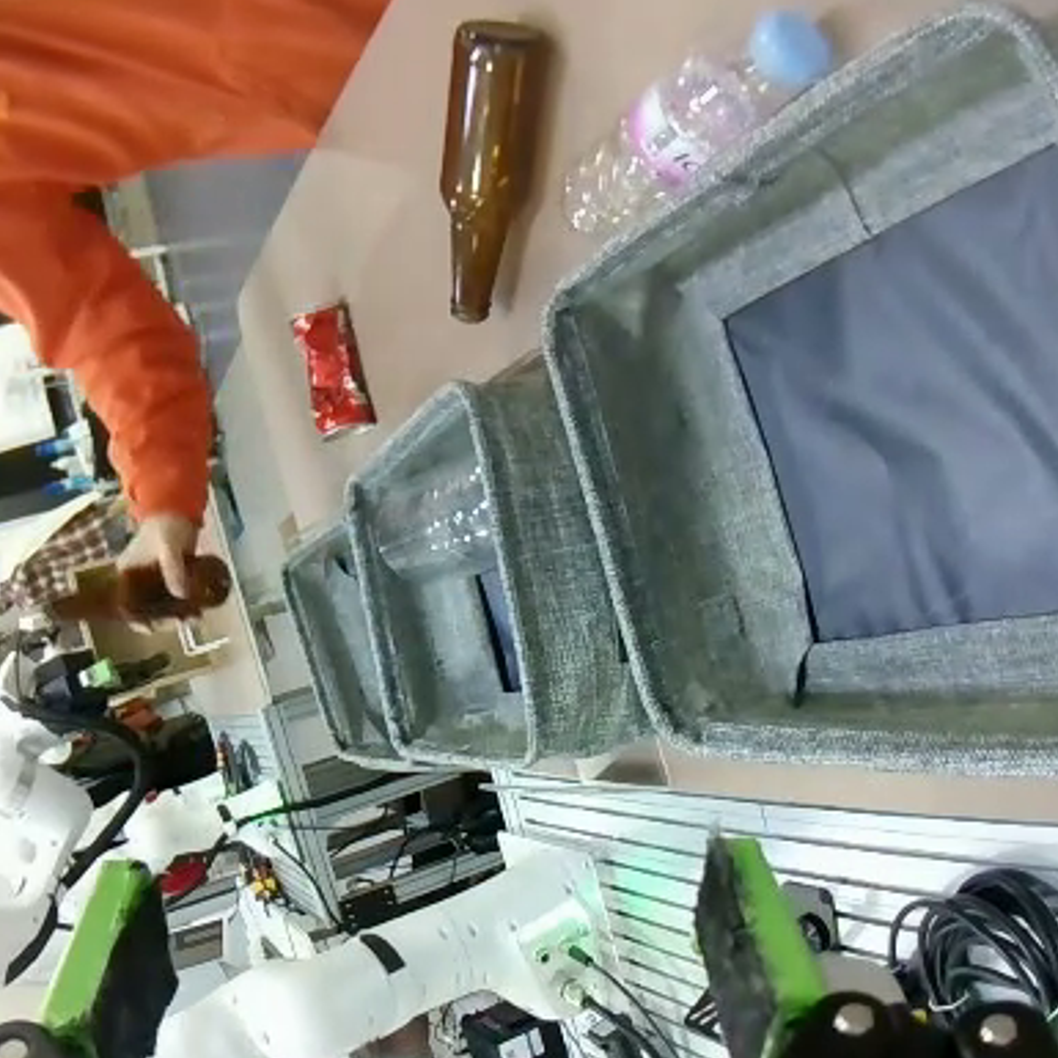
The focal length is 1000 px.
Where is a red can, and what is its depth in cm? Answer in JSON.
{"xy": [322, 333], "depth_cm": 89.5}
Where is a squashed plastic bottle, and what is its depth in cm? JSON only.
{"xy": [707, 105], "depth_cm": 36.0}
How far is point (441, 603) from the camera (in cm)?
79.5
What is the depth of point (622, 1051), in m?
0.991
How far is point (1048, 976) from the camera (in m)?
0.467
